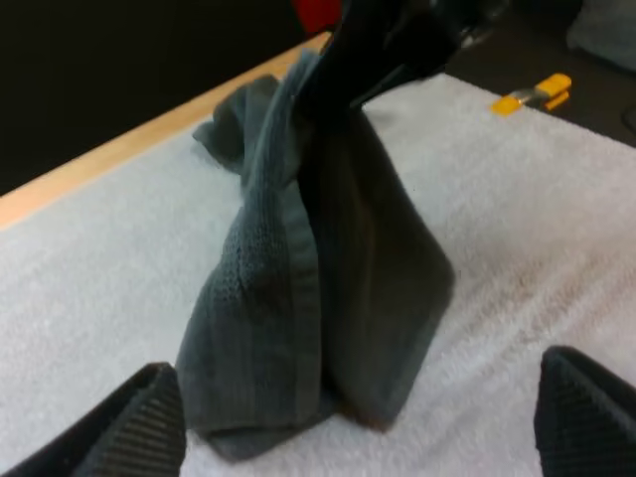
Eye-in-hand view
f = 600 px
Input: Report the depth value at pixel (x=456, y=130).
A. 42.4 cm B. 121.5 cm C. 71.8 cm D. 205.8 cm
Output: C
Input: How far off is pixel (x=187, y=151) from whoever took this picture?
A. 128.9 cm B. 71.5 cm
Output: B
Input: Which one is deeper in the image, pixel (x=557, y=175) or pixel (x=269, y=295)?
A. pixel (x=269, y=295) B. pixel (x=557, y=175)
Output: B
